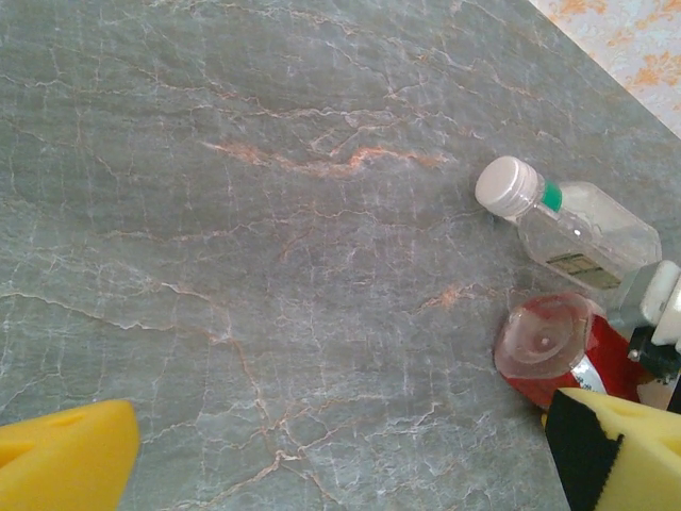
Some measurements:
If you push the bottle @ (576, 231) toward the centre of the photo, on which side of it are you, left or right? Right
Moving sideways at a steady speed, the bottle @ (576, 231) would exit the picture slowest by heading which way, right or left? Left
